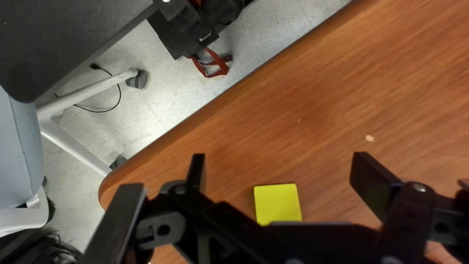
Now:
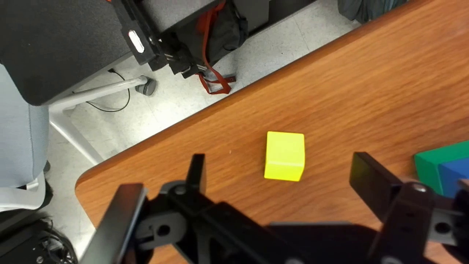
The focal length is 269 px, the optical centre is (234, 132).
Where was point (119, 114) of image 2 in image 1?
[113, 113]
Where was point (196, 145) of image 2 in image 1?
[253, 120]
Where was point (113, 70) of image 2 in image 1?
[98, 66]
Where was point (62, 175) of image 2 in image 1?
[62, 187]
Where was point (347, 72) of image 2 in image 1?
out of view
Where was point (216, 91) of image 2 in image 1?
[213, 73]
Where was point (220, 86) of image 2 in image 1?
[216, 68]
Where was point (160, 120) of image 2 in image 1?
[157, 113]
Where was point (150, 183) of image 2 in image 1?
hidden
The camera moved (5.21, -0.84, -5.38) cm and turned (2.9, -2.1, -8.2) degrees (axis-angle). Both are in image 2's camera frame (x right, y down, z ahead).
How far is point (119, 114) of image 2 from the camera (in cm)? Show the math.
Same point in image 1: (113, 113)
Lens distortion: small
Corrected for the turn = (113, 113) rotated by (-2.9, 2.1, 8.2) degrees = (128, 111)
Parallax in x = 128 − 119 = 9 px, too small to triangulate
Depth by eye ≈ 102.5 cm
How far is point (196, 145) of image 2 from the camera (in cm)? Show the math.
Same point in image 1: (253, 120)
Lens distortion: small
Corrected for the turn = (253, 120) rotated by (-2.9, 2.1, 8.2) degrees = (263, 137)
Parallax in x = 263 − 196 = 67 px
Pixels from centre = 263 − 234 = 29 px
Depth = (focal length × move right − pixels from centre × move ahead) / parallax = (269 × 5.21 − 29 × (-5.38)) / 67 = (1401.49 − (-156.02)) / 67 = 1557.51 / 67 = 23.2 cm
